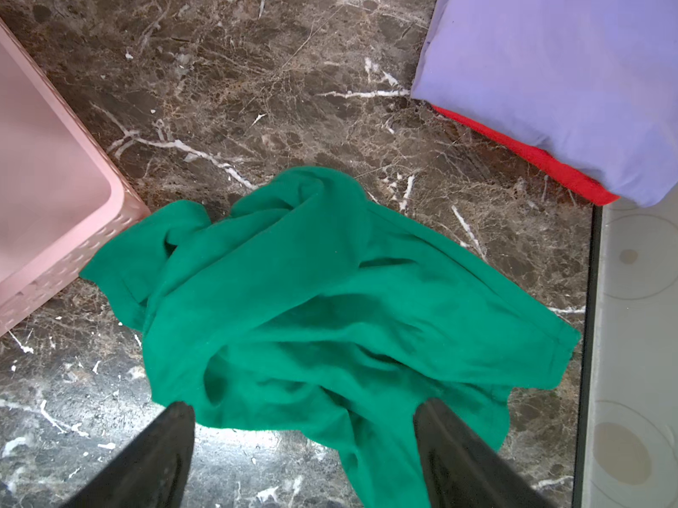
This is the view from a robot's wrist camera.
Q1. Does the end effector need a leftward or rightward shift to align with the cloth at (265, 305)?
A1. Left

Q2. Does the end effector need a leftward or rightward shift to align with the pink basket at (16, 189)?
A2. Left

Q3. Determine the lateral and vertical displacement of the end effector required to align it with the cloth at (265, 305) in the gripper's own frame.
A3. Left by 3.1 cm, down by 3.9 cm

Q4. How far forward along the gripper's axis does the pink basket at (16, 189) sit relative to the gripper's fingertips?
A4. ~18.7 cm

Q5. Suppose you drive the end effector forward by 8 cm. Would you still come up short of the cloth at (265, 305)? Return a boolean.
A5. True

